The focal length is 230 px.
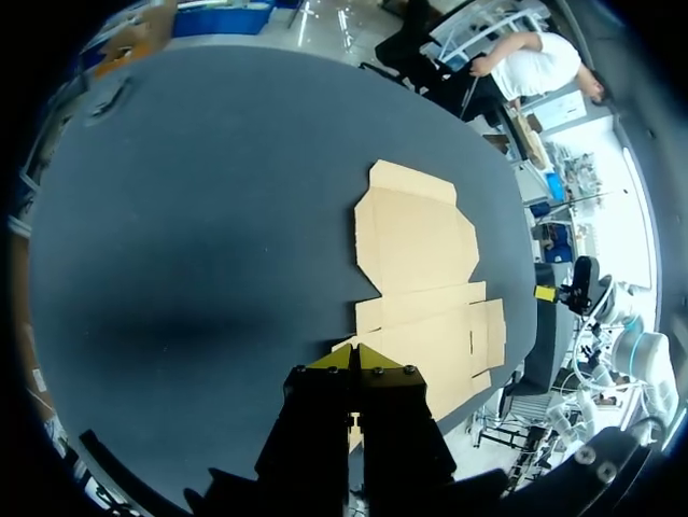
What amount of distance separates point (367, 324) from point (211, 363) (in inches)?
6.90

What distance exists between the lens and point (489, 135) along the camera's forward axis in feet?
4.985

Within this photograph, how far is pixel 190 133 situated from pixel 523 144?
4.966 ft

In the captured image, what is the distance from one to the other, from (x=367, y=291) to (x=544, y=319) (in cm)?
115.1

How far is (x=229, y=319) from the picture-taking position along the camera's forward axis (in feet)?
0.618

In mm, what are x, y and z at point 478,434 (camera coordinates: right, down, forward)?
(1280, 1697, 1392)

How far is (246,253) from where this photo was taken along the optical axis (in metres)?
0.206

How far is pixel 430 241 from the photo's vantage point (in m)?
0.321

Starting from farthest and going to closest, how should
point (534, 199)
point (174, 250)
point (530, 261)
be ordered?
point (534, 199) → point (530, 261) → point (174, 250)

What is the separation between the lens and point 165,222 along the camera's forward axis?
0.170 meters

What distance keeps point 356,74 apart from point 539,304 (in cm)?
122.6

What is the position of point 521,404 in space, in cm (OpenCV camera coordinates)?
(144.9, 119.4, 112.9)

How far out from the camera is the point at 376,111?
0.322 m

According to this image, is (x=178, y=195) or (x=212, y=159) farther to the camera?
(x=212, y=159)

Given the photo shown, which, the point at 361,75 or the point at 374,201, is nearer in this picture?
the point at 374,201

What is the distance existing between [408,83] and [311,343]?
2.076 meters

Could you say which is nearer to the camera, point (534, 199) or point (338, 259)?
point (338, 259)

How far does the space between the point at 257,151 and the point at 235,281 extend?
146mm

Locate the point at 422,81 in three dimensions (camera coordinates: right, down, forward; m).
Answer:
(0.516, -1.222, 1.130)

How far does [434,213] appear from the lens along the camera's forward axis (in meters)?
0.337

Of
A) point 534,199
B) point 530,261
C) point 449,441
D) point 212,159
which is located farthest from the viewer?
point 534,199

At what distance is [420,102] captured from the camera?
0.394 metres

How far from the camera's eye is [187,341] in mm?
165
